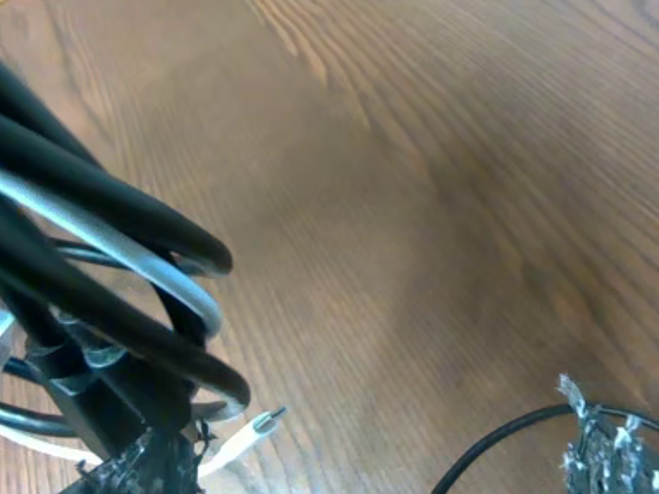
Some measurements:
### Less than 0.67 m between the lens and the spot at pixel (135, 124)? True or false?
True.

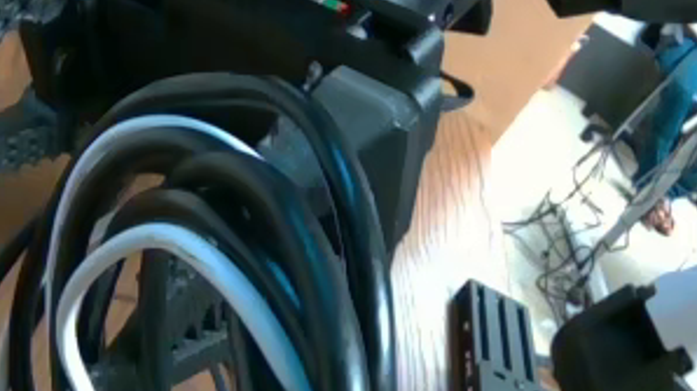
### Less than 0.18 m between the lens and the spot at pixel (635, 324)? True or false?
False.

